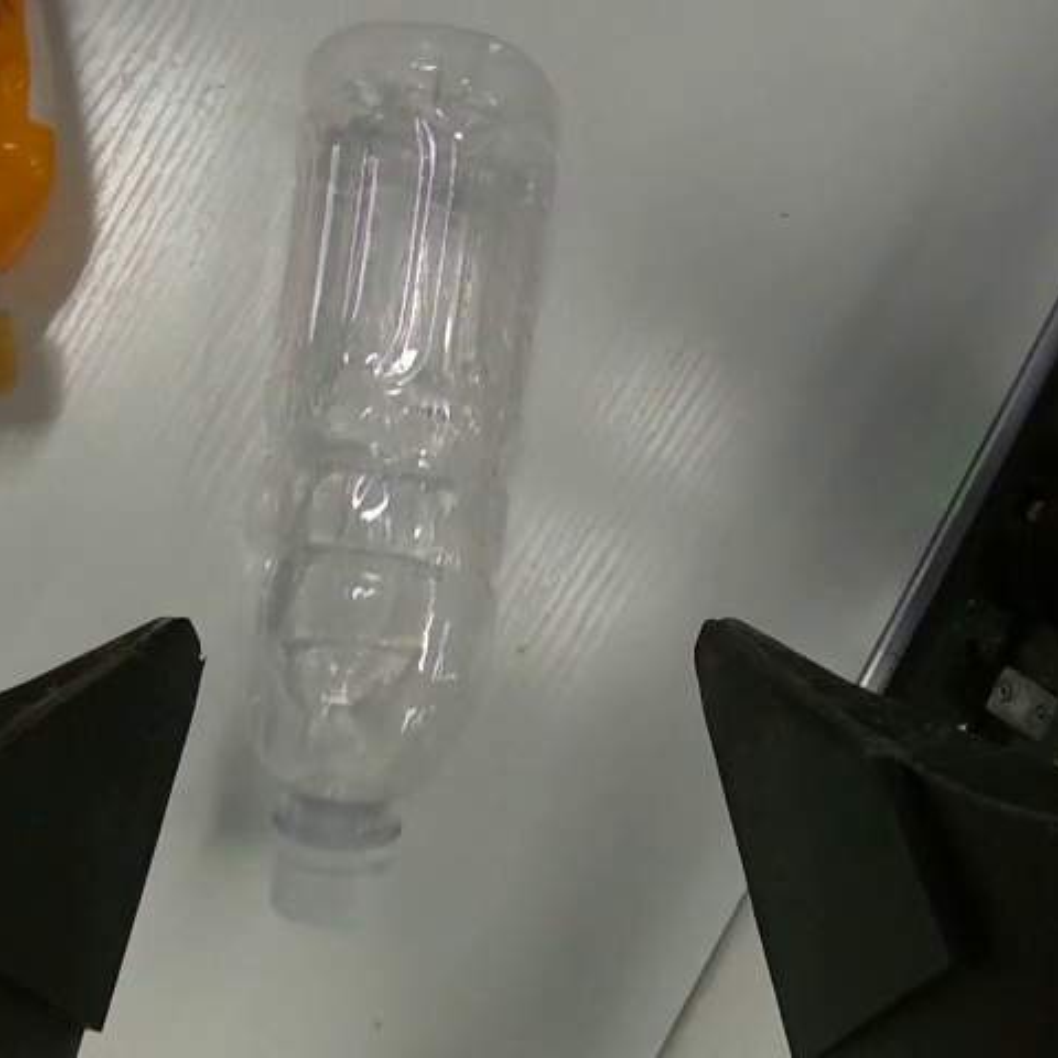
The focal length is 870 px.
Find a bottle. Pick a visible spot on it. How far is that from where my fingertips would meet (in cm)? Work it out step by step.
Where the fingertips would meet: at (444, 635), depth ≈ 14.9 cm
Bottle: at (430, 120), depth ≈ 23.8 cm
Forward = object depth - fingertip depth = 23.8 - 14.9 = 8.9 cm
Right of the fingertips ≈ -0.7 cm
Down from the fingertips ≈ -13.3 cm
Distance = √(forward² + right² + down²) = √(8.9² + (-0.7)² + (-13.3)²) = 16.0 cm
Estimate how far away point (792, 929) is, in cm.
10.9
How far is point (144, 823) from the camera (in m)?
0.129
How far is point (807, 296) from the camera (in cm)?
27.3
